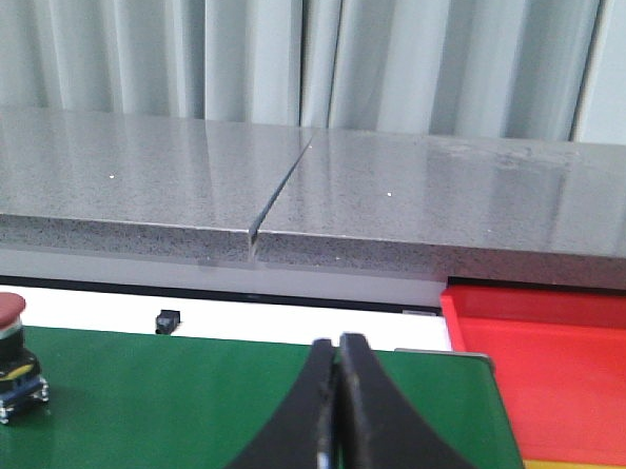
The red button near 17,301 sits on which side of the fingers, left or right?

The answer is left.

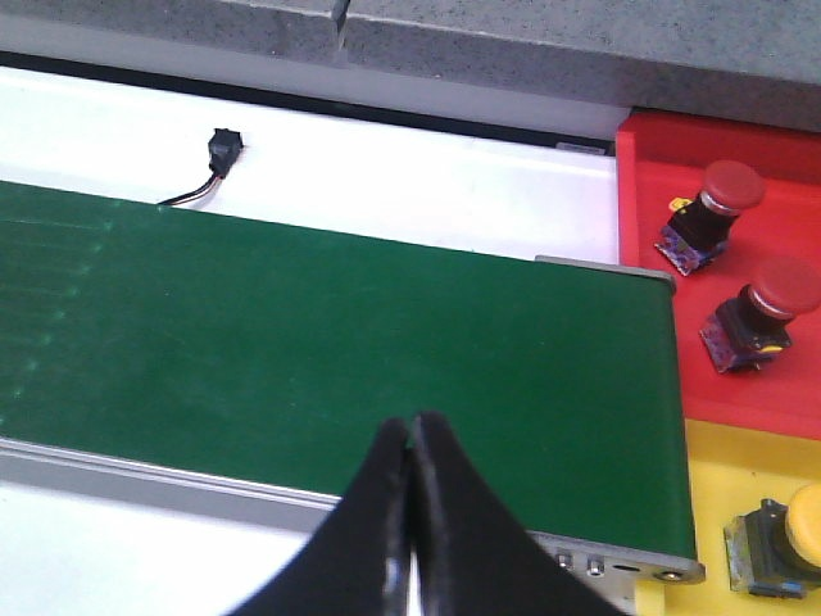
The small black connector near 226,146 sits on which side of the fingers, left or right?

The answer is left.

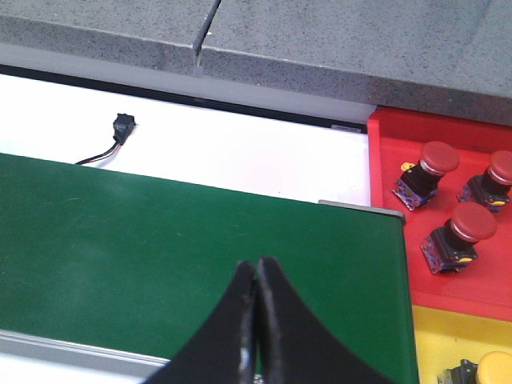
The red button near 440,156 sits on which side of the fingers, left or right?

The answer is right.

